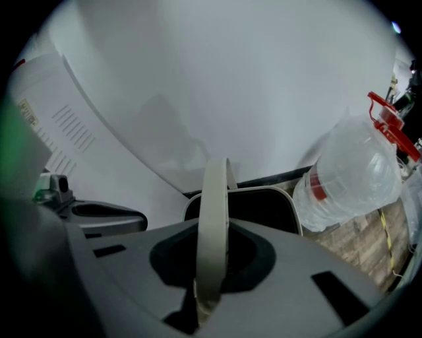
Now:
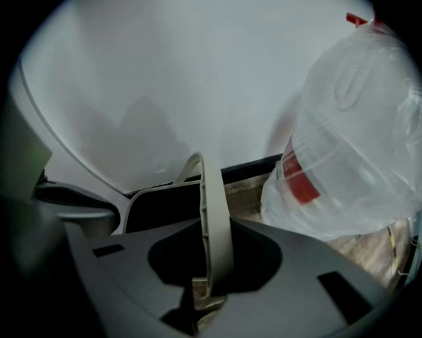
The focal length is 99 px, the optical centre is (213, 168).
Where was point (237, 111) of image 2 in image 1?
[289, 146]
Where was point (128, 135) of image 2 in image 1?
[219, 156]
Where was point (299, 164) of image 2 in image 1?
[319, 181]
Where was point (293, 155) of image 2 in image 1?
[316, 176]
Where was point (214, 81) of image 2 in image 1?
[284, 132]
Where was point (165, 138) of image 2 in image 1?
[243, 159]
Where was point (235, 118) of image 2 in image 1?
[287, 150]
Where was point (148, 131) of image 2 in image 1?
[235, 155]
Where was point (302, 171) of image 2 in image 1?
[320, 185]
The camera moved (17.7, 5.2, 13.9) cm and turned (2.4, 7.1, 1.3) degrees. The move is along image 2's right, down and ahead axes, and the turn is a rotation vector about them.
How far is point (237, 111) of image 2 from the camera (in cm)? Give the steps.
In image 1: (289, 146)
Lens distortion: too large to triangulate
Depth by eye: about 19.0 cm
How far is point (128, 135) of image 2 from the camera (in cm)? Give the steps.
In image 1: (219, 156)
Lens distortion: too large to triangulate
Depth by eye: about 18.5 cm
